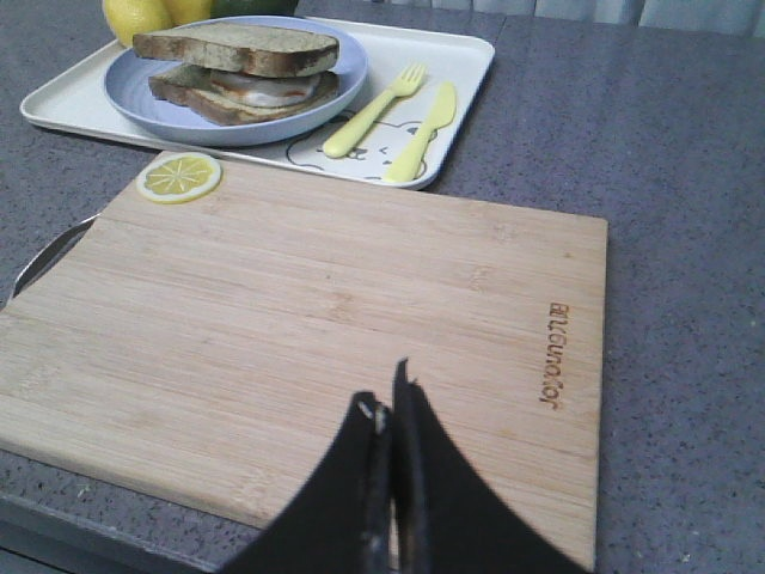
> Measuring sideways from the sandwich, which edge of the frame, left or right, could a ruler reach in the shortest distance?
left
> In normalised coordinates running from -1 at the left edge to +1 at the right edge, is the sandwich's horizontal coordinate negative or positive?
negative
